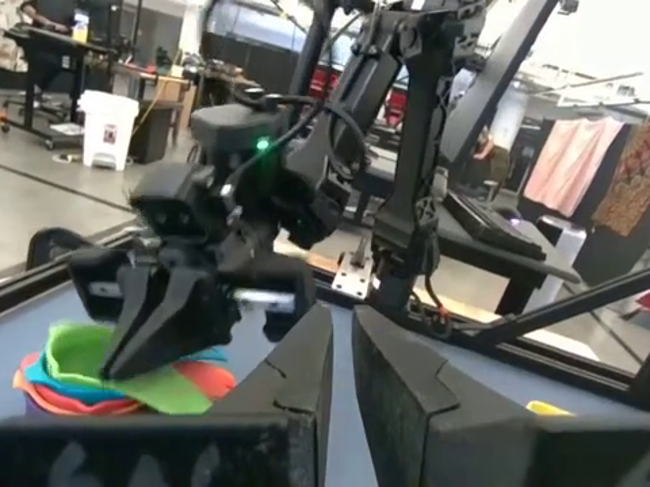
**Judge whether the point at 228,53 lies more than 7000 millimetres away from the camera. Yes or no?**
no

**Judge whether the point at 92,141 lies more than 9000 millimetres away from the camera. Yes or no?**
no

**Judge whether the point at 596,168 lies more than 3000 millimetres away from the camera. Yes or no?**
yes

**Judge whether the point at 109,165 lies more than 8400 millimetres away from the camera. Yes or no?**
no

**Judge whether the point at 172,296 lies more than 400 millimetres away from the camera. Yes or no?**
no

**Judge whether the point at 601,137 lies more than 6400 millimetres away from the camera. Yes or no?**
no

